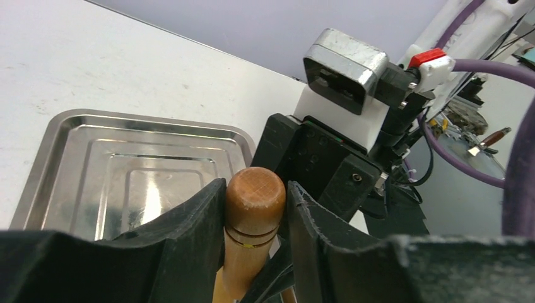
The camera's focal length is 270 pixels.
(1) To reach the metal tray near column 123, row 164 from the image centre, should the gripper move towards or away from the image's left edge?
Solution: Towards.
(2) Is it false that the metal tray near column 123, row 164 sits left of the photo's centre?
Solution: No.
